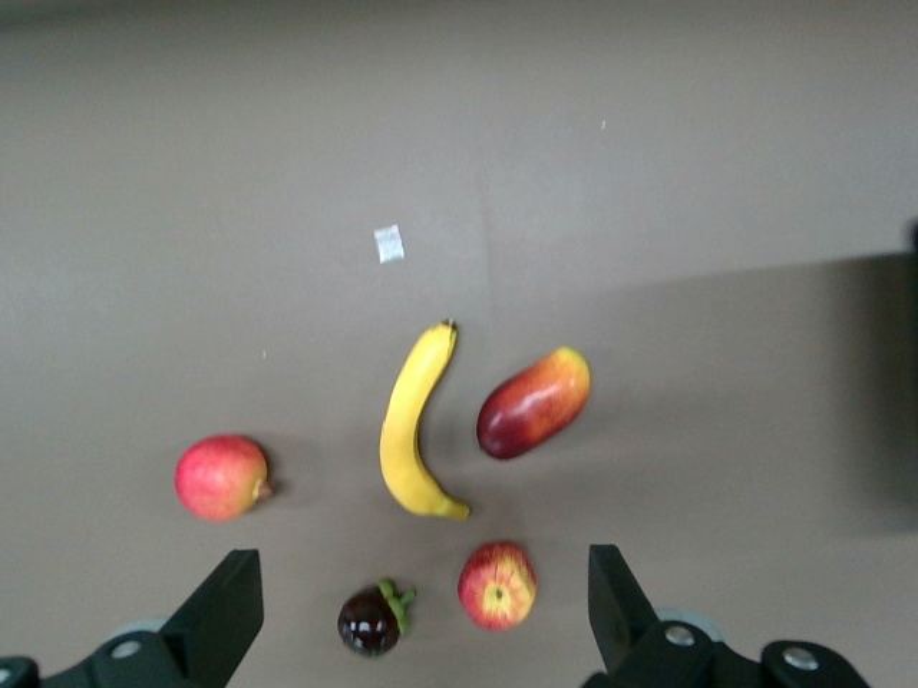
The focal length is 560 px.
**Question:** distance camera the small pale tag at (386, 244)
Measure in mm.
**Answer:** That's 529 mm.

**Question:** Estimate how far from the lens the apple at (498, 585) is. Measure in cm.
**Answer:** I'd estimate 48.9 cm.

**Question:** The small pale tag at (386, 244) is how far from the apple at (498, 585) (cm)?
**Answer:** Looks like 32.8 cm.

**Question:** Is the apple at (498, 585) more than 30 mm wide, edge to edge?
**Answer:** yes

